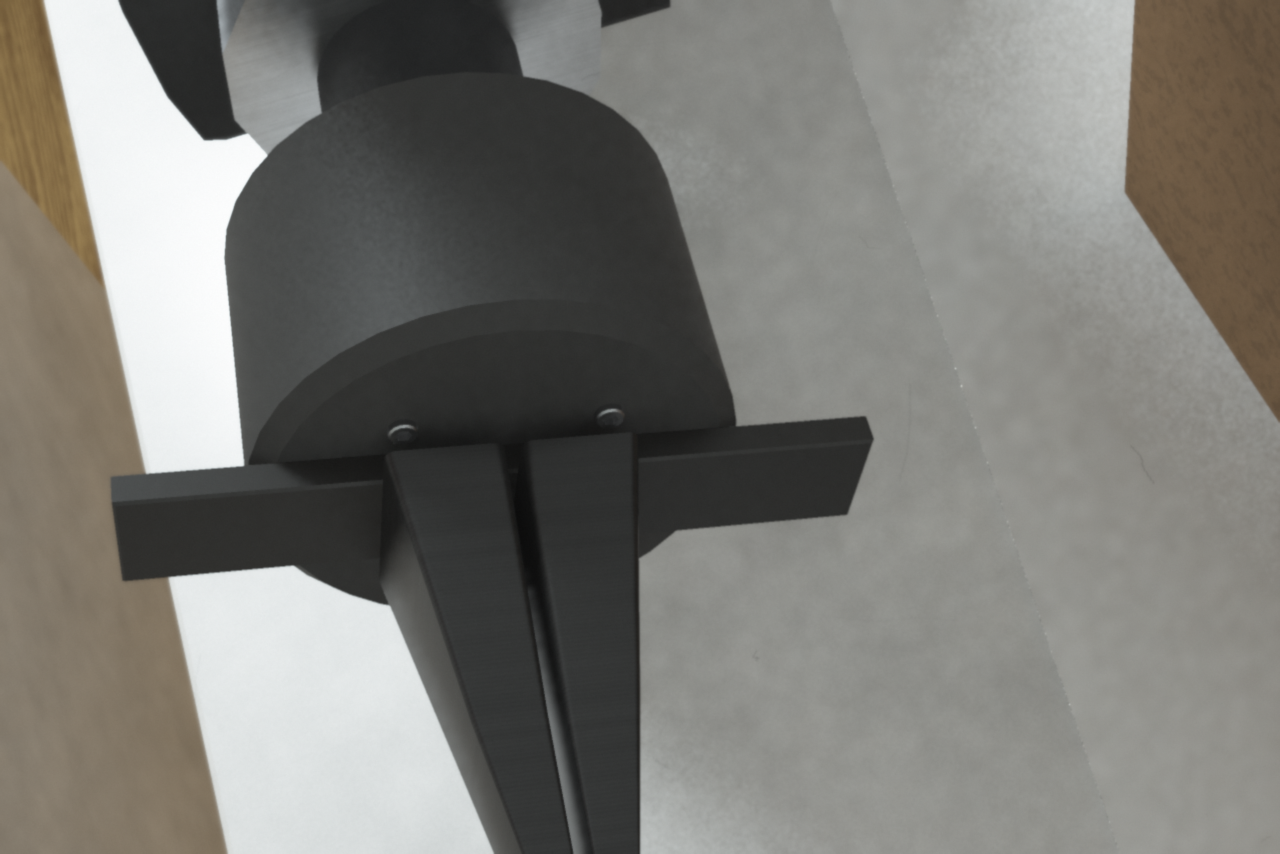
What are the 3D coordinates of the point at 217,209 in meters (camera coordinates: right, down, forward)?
(-0.121, -0.062, 0.555)

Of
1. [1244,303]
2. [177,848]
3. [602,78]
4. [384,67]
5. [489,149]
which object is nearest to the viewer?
[489,149]

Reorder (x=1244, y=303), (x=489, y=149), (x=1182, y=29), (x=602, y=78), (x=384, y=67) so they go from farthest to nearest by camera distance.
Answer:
1. (x=602, y=78)
2. (x=1244, y=303)
3. (x=1182, y=29)
4. (x=384, y=67)
5. (x=489, y=149)

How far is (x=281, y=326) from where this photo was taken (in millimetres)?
314

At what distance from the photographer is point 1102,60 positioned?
0.521 metres

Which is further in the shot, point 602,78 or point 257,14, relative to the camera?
point 602,78

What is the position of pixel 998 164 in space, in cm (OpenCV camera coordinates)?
(9.4, -6.9, 51.2)

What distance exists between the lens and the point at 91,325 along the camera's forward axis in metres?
1.241

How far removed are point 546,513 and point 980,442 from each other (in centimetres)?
19.6

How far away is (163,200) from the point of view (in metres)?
0.560

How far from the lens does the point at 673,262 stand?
32.8cm

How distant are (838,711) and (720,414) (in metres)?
0.144

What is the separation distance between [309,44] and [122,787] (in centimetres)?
67.2

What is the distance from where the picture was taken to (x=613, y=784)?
0.285 meters

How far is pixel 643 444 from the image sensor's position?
32.4 centimetres

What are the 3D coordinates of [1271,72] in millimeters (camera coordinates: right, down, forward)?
(124, -69, 381)

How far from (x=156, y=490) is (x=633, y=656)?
80mm

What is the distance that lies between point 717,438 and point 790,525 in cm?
15.1

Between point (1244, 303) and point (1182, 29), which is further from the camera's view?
point (1244, 303)

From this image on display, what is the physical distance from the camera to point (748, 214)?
0.520 m

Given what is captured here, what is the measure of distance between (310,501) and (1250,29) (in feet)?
0.678

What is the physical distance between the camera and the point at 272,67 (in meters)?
0.386

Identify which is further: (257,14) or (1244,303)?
(1244,303)
